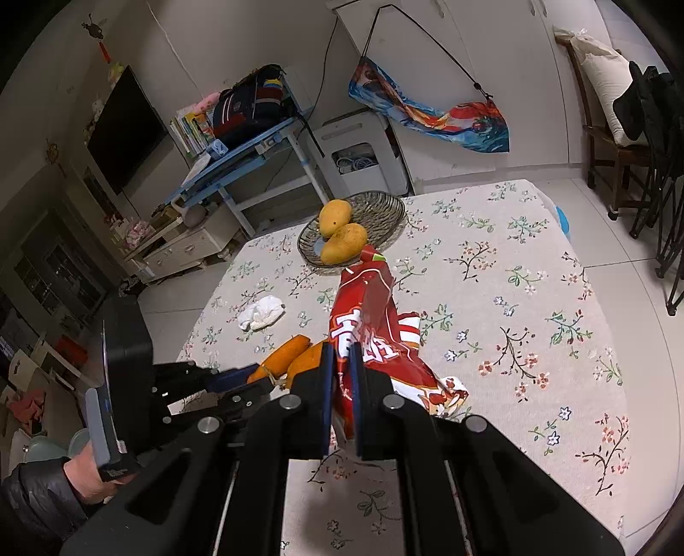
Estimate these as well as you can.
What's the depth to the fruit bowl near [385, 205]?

That's 33.2 centimetres.

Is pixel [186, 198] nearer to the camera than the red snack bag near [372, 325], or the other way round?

Pretty sure it's the red snack bag near [372, 325].

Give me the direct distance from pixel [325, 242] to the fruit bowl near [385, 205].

It comes to 9.3 centimetres.

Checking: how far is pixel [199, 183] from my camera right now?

It's 104.9 centimetres away.

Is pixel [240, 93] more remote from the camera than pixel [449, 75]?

Yes.

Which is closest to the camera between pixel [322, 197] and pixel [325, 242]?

The nearer one is pixel [325, 242].

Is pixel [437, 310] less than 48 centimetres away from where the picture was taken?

Yes.

